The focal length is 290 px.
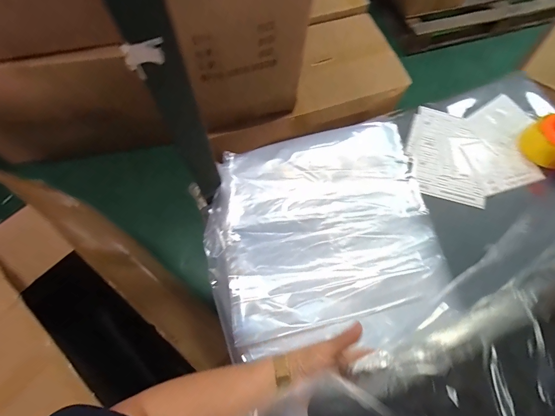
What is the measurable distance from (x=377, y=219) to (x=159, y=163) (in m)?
1.02

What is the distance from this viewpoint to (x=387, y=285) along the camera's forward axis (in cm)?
50.1

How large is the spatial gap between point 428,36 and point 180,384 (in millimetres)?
2027

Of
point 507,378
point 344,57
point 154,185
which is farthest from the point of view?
point 154,185

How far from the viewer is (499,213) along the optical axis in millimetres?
541

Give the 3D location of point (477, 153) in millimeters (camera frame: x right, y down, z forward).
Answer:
(407, -112, 601)

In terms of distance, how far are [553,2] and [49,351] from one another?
8.425 ft

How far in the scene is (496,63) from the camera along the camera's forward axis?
5.626 feet

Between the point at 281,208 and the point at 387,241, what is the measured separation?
7.85 inches

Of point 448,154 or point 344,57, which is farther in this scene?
point 344,57

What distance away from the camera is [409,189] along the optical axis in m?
0.56

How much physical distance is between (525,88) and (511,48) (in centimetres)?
131.7

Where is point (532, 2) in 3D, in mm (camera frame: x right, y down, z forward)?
(1324, -1068, 1532)

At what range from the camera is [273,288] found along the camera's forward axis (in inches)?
19.27

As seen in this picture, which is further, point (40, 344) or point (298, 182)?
point (40, 344)

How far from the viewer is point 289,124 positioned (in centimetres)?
93.0

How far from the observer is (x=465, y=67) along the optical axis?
1.78 m

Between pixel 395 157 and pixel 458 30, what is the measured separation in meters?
1.59

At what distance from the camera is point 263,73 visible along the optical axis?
73.7 cm

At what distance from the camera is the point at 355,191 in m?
0.55

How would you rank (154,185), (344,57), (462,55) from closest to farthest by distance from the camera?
(344,57)
(154,185)
(462,55)

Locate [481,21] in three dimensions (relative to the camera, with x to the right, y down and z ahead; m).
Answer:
(1.103, -1.014, 1.597)

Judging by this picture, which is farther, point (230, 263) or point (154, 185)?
point (154, 185)
